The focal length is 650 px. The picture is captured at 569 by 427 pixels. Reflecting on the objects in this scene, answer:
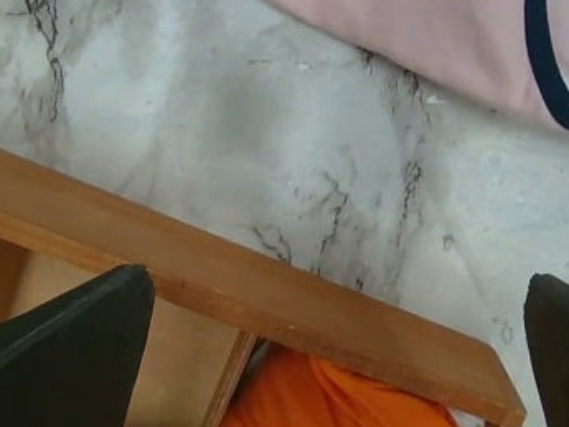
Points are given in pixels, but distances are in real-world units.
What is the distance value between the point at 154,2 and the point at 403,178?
0.102 m

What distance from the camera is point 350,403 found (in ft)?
0.675

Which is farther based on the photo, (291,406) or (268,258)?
(268,258)

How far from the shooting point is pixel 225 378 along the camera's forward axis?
218mm

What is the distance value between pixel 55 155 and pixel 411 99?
0.407ft

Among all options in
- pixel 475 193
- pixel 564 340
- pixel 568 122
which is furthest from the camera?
pixel 475 193

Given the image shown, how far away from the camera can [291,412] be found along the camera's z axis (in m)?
0.207

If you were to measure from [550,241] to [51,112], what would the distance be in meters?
0.180

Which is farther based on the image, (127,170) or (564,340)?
(127,170)

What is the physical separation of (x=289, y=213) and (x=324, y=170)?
2.0cm

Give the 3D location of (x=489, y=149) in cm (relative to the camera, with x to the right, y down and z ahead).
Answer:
(7.2, -2.3, 22.0)

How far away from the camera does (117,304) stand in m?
0.135

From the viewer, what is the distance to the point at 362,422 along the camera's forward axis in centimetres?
20.5

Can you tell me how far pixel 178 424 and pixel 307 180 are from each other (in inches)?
4.20

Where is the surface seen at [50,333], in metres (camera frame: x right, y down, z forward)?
(-0.037, 0.019, 0.108)

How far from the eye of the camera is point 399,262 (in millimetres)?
233

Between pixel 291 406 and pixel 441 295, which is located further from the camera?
pixel 441 295

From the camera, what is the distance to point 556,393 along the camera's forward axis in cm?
11.9

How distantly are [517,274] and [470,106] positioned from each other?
6.5 cm

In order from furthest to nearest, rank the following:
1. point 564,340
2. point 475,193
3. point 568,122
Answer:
point 475,193
point 568,122
point 564,340

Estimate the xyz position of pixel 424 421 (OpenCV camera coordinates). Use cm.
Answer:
(4.3, 6.4, 19.6)

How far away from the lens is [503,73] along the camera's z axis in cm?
21.2

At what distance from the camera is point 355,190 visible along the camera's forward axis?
227mm
